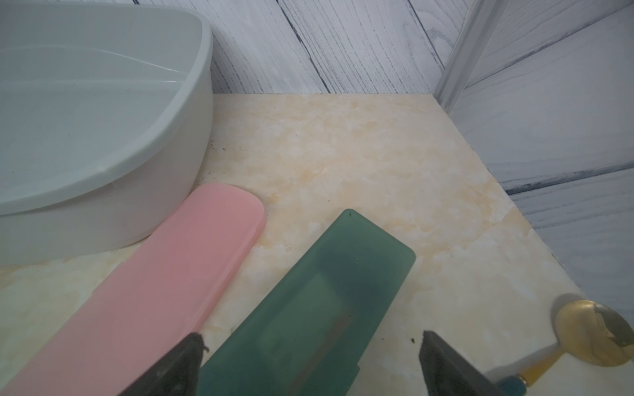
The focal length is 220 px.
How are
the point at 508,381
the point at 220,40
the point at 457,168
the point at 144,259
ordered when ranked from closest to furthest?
the point at 508,381
the point at 144,259
the point at 457,168
the point at 220,40

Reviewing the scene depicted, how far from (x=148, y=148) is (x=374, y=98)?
328 mm

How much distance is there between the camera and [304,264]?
0.184m

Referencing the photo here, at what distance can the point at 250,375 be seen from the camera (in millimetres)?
140

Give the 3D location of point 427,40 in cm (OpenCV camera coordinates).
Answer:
(17.4, -23.6, 33.6)

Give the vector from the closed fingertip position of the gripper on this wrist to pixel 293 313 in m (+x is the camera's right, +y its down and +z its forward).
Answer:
(-0.015, 0.022, 0.067)

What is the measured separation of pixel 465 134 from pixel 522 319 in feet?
0.980

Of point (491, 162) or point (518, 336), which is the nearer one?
point (518, 336)

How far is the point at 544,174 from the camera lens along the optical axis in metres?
0.277

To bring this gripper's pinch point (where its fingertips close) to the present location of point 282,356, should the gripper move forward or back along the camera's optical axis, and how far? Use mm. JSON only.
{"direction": "forward", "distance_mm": 52}

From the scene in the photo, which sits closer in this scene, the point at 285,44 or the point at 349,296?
the point at 349,296

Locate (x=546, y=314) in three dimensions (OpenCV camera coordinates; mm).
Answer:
(184, 78, 174)

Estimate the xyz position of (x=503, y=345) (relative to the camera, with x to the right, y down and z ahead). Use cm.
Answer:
(13.8, 9.2, 16.0)

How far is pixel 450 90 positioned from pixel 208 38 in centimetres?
36.3

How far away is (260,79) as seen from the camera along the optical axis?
356 mm

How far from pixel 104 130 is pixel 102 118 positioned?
0.085 ft

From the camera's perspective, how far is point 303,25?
315mm

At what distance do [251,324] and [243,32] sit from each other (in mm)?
352

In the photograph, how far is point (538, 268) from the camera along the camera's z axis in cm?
19.6

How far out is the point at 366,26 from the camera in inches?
12.58

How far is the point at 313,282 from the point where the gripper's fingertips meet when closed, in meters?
0.081

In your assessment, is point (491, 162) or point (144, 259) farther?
point (491, 162)

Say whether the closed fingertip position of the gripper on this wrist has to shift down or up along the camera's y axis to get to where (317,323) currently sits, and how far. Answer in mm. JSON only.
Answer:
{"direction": "down", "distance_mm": 27}

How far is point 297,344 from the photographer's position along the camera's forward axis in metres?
0.151

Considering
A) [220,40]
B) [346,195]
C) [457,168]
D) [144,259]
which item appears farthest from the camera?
[220,40]

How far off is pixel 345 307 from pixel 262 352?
65mm

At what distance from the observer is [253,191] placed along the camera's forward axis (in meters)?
0.230
